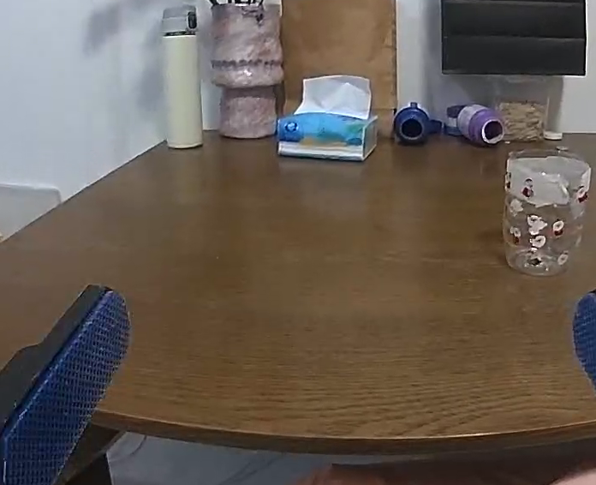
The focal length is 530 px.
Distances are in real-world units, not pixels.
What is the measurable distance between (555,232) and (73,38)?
1046 mm

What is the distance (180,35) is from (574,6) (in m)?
0.670

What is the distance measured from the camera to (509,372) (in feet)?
0.989

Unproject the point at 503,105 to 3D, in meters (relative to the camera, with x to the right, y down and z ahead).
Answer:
(0.366, -0.235, 0.861)

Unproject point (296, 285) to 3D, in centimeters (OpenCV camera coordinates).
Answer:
(-0.1, 3.5, 42.2)

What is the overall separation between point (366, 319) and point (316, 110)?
0.517 meters

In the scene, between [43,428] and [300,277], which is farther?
[300,277]

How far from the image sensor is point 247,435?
271 mm

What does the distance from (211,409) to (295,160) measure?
1.791 ft

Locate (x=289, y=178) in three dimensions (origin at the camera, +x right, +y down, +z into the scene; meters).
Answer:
(-0.011, -0.085, 0.700)

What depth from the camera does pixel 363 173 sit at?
71.1 centimetres

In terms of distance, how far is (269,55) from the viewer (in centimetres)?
88.6

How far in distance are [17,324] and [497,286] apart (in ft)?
1.224

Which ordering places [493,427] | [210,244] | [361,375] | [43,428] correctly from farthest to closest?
[210,244]
[361,375]
[493,427]
[43,428]

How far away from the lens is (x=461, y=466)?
393 millimetres

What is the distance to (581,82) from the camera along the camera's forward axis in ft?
2.975

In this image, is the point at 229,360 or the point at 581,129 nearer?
the point at 229,360

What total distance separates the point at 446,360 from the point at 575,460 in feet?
0.493

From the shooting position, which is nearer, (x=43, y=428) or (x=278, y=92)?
(x=43, y=428)

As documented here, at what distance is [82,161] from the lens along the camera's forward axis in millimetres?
1136

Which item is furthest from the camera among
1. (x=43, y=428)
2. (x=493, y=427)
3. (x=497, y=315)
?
(x=497, y=315)

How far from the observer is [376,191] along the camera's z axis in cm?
63.8

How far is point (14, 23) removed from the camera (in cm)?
103.1
